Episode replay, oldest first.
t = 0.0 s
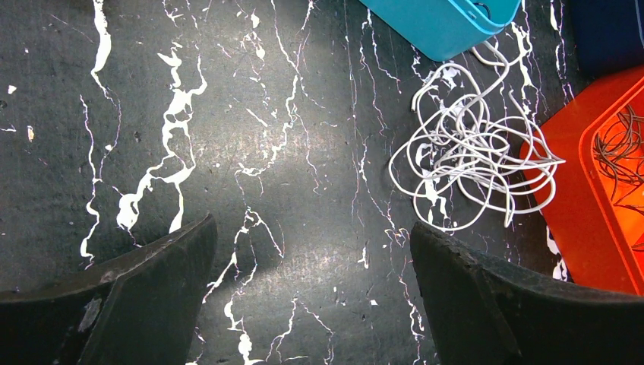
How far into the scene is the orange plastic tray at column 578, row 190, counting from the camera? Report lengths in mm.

Roughly 276 millimeters

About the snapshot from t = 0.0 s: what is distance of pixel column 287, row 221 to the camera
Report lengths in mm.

Roughly 225 millimeters

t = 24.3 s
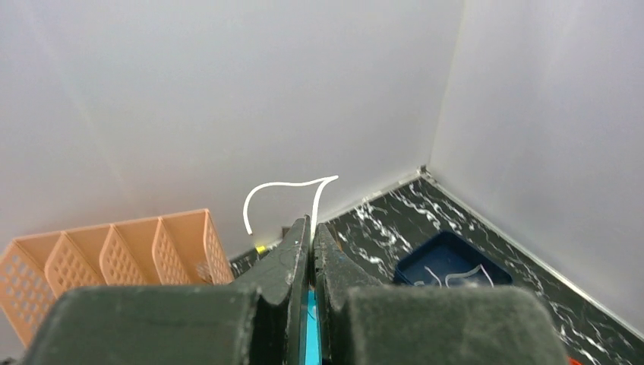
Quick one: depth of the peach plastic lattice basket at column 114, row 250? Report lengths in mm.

Roughly 546 millimeters

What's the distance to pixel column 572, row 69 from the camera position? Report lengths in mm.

Roughly 614 millimeters

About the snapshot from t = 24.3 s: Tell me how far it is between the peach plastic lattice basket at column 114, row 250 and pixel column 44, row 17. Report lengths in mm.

Roughly 353 millimeters

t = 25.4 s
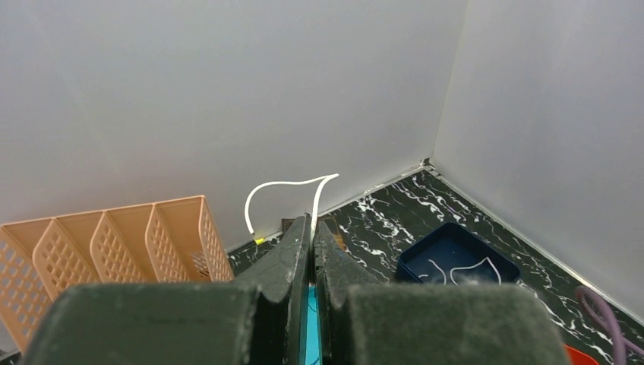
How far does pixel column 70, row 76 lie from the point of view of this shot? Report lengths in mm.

Roughly 475 millimeters

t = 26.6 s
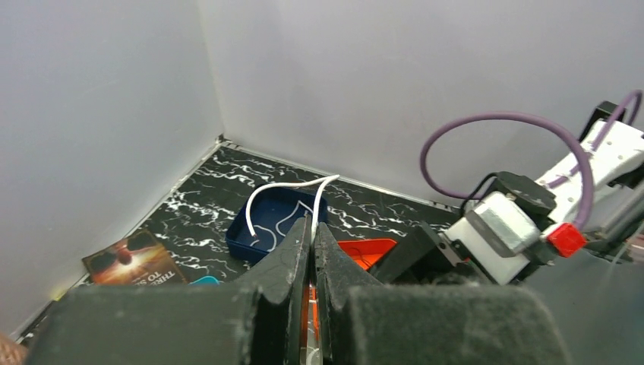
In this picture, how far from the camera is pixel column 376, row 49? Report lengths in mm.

Roughly 681 millimeters

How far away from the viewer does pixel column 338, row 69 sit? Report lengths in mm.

Roughly 746 millimeters

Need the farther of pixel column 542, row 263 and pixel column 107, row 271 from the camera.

Pixel column 107, row 271

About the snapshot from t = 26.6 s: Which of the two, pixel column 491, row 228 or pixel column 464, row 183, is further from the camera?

Pixel column 464, row 183

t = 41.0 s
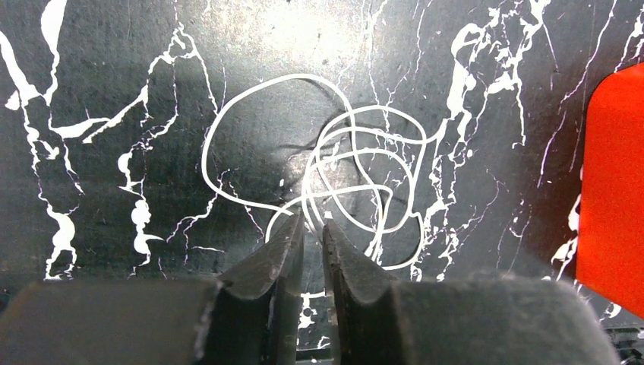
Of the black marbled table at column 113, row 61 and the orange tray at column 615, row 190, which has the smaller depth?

The black marbled table

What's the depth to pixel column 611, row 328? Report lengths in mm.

Roughly 329 millimeters

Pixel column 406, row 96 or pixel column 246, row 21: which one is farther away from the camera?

Pixel column 406, row 96

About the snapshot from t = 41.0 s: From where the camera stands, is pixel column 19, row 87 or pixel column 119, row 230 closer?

Pixel column 19, row 87

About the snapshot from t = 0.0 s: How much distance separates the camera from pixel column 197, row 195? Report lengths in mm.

Roughly 204 millimeters

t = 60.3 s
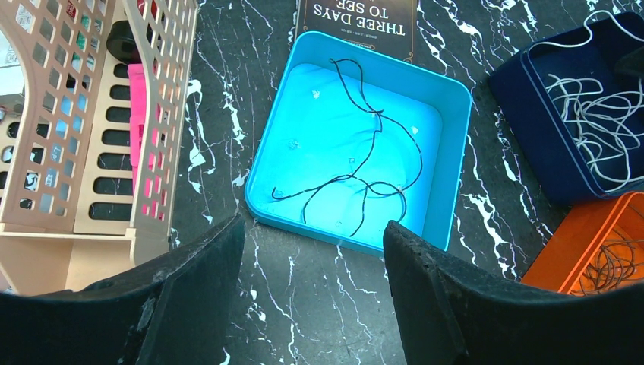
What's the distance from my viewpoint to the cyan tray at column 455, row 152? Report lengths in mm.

Roughly 321 millimeters

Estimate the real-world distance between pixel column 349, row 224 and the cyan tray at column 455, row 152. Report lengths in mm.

Roughly 127 millimeters

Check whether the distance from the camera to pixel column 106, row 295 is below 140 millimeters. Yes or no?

Yes

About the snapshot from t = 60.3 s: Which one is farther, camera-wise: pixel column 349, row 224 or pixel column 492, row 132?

Pixel column 492, row 132

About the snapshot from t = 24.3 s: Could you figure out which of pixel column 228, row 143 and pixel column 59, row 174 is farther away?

Pixel column 228, row 143

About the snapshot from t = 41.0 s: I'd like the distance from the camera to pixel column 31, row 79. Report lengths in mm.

Roughly 130 millimeters

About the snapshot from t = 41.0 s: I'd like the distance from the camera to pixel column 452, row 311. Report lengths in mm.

Roughly 32 millimeters

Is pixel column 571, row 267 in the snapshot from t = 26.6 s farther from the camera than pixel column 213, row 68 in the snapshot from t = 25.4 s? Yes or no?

Yes

